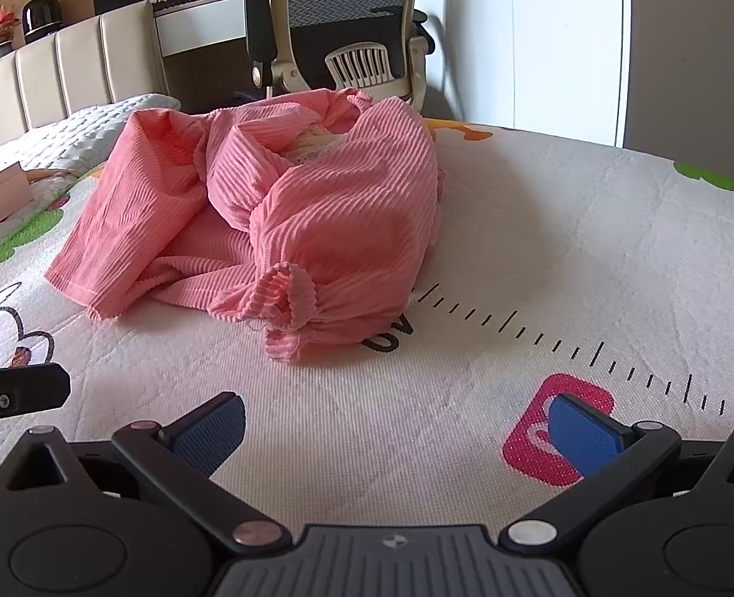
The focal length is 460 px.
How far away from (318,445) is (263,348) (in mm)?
72

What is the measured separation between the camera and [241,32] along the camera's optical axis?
54.87 inches

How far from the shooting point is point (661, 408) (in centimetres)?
17.6

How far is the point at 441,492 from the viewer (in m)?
0.166

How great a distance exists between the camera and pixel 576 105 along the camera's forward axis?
76.2 cm

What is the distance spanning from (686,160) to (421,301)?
29.88 inches

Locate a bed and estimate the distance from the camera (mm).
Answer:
(608, 238), 284 mm

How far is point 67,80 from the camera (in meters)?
1.300

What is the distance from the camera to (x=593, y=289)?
0.249 meters

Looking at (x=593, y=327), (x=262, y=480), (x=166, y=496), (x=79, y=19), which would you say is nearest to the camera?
(x=166, y=496)

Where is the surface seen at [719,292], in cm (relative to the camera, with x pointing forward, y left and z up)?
(22.6, -21.2, 0.3)

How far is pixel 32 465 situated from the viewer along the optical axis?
67 millimetres

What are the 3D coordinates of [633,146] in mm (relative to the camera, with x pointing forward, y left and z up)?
(671, -445, 257)

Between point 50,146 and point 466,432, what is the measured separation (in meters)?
1.212

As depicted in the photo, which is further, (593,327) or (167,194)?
(167,194)

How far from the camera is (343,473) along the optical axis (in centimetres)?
17.9

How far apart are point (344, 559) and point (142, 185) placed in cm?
32.8

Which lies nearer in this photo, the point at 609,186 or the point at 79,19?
the point at 609,186
